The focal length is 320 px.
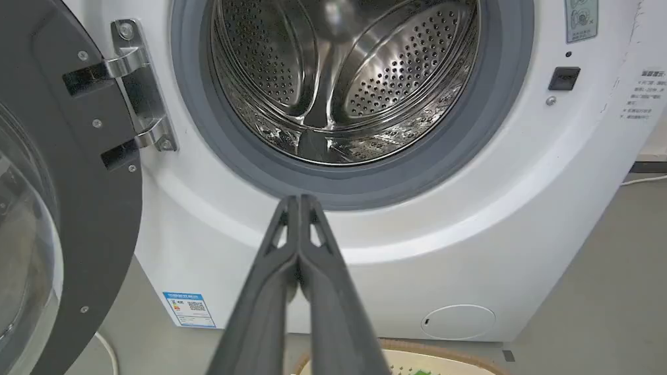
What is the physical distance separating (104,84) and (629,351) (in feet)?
2.937

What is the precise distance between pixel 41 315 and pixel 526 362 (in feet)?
2.292

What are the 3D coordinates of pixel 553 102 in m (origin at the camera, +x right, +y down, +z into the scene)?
(0.216, -0.083, 0.327)

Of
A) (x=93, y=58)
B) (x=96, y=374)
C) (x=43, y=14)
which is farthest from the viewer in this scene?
(x=96, y=374)

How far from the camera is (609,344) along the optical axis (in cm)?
60.2

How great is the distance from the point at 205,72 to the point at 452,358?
0.471 m

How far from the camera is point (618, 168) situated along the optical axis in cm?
34.8

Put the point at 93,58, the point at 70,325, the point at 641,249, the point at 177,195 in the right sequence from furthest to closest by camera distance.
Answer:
1. the point at 641,249
2. the point at 177,195
3. the point at 70,325
4. the point at 93,58

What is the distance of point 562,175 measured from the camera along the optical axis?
35.5 cm

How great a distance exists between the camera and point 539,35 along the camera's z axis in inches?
11.52

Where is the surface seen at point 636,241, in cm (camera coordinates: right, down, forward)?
(72.5, 12.9, 79.4)

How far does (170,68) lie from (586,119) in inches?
16.48

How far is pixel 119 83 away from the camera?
30.6 centimetres

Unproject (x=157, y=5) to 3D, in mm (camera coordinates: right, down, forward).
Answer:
(-163, -168, 279)

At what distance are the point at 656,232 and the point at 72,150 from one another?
1.174 metres

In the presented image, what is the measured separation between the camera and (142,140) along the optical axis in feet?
1.053

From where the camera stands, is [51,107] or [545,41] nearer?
[51,107]

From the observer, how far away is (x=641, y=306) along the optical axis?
662 mm

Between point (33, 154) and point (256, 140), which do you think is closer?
point (33, 154)

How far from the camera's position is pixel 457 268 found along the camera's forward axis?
1.482 feet

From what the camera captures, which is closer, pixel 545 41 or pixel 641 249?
pixel 545 41

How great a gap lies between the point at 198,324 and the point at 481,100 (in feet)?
1.921

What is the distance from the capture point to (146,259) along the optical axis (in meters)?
0.467
